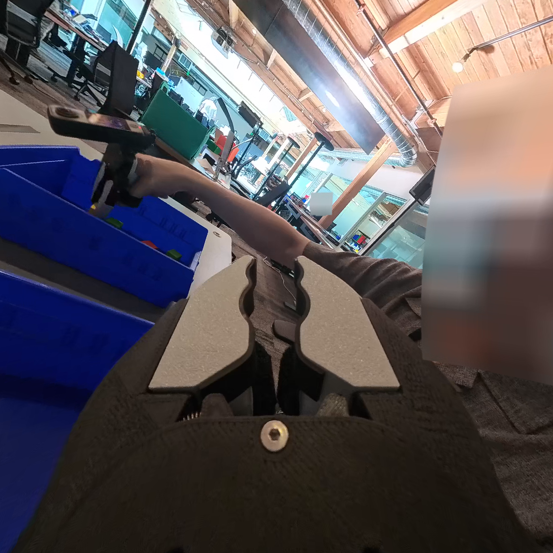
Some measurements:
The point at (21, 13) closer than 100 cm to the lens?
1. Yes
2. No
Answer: 2
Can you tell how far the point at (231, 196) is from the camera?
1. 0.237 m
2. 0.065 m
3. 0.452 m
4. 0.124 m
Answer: 3
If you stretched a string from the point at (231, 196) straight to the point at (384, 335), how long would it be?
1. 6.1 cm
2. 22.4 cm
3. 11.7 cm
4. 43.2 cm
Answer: 4
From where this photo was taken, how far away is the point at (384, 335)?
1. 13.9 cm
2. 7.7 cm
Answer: 2
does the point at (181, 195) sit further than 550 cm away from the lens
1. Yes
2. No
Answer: 2
